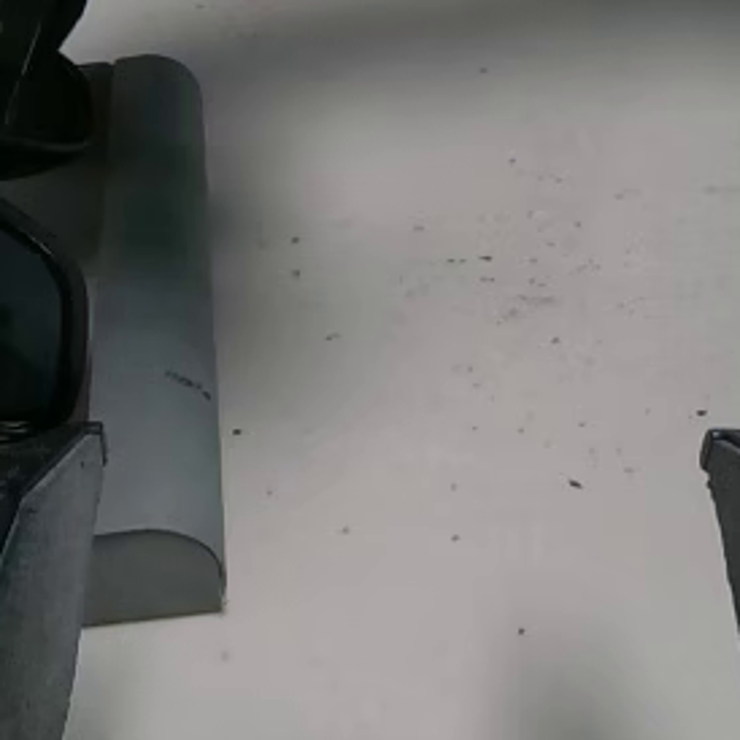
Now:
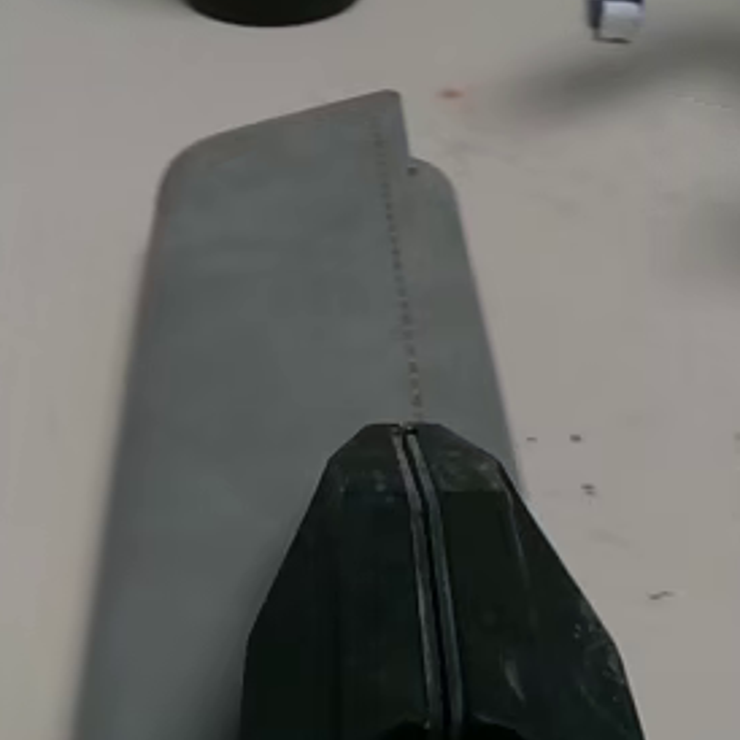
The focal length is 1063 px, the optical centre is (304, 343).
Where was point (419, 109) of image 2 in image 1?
[224, 11]
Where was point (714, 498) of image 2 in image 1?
[389, 270]
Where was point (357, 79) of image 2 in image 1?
out of view
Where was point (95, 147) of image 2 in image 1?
out of view
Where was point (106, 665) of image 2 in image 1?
out of view
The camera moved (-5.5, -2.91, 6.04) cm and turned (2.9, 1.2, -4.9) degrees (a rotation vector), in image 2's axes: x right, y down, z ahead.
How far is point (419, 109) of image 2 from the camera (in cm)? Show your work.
Match in image 1: (224, 11)
Lens distortion: small
Without the rotation = (224, 11) rotated by (-2.9, -1.2, 4.9) degrees = (229, 62)
Parallax in x = 229 - 419 = -190 px
Pixels from centre = 229 - 304 = -75 px
Depth = (focal length * move right - pixels from centre * move ahead) / parallax = (1063 * (-5.5) - (-75) * 6.04) / (-190) = (-5846.5 - (-453)) / (-190) = -5393.5 / (-190) = 28.4 cm
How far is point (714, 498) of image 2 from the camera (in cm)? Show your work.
Match in image 1: (389, 270)
Lens distortion: small
Without the rotation = (389, 270) rotated by (-2.9, -1.2, 4.9) degrees = (370, 330)
Parallax in x = 370 - 714 = -344 px
Pixels from centre = 370 - 304 = 66 px
Depth = (focal length * move right - pixels from centre * move ahead) / parallax = (1063 * (-5.5) - 66 * 6.04) / (-344) = (-5846.5 - 398.64) / (-344) = -6245.14 / (-344) = 18.2 cm
